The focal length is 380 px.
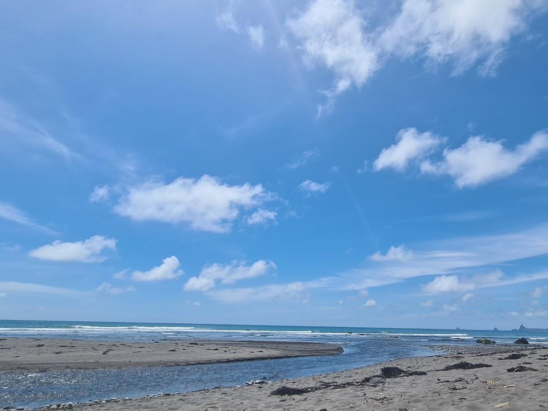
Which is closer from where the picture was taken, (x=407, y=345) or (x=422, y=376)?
(x=422, y=376)

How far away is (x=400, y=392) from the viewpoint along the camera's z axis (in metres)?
11.6

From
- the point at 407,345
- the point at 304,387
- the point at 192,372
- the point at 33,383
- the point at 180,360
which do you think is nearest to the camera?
the point at 304,387

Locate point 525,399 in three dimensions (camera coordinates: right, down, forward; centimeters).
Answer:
(642, 495, 863)

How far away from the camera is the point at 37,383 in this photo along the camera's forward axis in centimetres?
1793

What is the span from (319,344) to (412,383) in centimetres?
4149

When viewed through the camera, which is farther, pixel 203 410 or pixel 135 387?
pixel 135 387

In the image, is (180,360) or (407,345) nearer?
(180,360)

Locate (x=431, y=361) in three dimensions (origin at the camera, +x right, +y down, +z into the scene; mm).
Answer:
(10694, 10592, 23801)

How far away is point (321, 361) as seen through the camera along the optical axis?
29793mm

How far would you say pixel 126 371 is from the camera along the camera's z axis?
22.6 metres

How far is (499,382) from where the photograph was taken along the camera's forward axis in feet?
37.9

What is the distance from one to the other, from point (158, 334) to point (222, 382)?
65.2 metres

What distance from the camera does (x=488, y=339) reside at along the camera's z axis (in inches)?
2287

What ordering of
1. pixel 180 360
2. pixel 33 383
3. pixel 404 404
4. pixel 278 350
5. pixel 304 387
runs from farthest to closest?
pixel 278 350
pixel 180 360
pixel 33 383
pixel 304 387
pixel 404 404

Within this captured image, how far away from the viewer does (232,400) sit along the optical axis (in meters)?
12.8

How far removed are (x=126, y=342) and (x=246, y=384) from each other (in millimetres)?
35719

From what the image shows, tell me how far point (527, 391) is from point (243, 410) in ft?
26.8

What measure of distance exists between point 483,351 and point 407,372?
26.5m

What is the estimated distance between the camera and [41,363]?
24.8 metres

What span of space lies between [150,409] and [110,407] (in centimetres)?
161

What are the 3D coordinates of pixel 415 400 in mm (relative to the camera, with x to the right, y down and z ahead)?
(4011, 5502, 9918)

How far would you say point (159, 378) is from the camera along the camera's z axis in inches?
781
